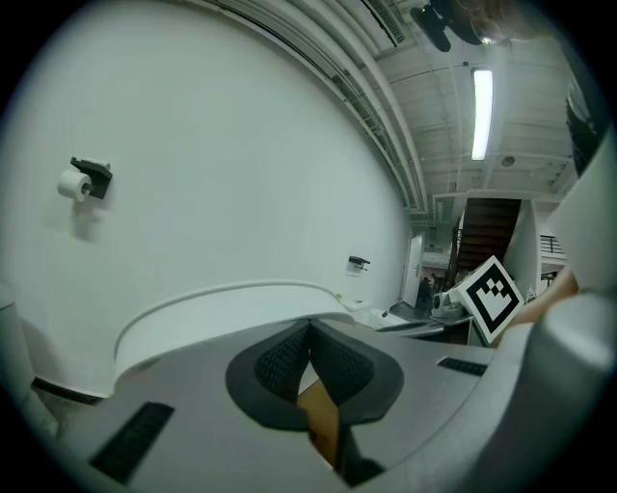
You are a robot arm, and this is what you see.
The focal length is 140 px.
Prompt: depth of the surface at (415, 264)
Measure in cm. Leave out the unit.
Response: 325.1

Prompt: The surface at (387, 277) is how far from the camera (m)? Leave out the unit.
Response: 2.139

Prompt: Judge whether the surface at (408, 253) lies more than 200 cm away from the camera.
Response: Yes.

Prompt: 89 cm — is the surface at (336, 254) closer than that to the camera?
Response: No.

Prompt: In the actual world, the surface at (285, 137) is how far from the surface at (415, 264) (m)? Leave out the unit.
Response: 4.005

